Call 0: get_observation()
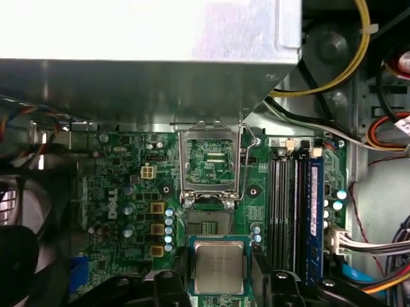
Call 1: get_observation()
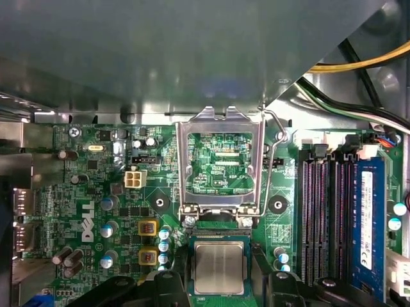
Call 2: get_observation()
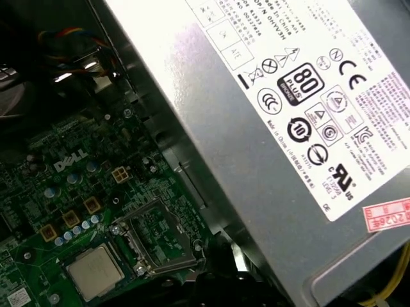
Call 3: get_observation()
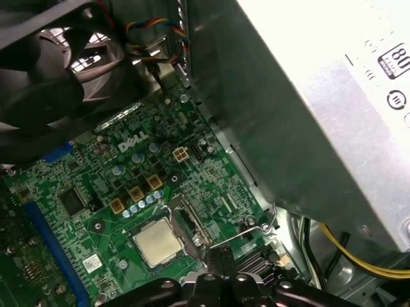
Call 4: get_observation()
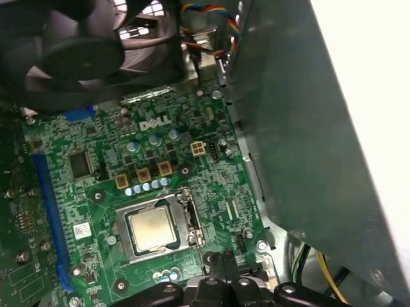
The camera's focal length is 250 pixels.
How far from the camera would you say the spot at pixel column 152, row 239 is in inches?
8.0 inches.

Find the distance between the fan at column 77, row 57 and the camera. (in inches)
4.5 inches.

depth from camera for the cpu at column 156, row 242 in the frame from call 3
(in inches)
8.1 inches.

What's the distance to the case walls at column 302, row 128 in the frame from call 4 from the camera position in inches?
4.3 inches.

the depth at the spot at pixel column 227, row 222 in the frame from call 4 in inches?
8.3 inches.

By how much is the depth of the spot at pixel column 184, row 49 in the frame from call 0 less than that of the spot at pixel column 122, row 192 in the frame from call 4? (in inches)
5.2 inches.

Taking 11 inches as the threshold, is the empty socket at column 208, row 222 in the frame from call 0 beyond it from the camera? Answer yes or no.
No.

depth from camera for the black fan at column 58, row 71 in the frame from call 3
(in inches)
4.5 inches.

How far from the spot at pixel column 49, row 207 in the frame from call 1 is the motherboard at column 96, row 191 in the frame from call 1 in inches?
1.3 inches.

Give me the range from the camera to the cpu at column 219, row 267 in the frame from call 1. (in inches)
6.0 inches.

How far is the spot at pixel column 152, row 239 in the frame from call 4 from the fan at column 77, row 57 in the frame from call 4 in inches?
5.6 inches.

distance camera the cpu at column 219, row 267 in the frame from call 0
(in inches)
6.0 inches.

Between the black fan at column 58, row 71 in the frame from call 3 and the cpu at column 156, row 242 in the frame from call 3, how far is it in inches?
5.7 inches.

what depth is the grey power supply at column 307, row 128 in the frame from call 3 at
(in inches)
3.5 inches.

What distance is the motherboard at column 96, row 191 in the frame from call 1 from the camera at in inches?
6.4 inches.

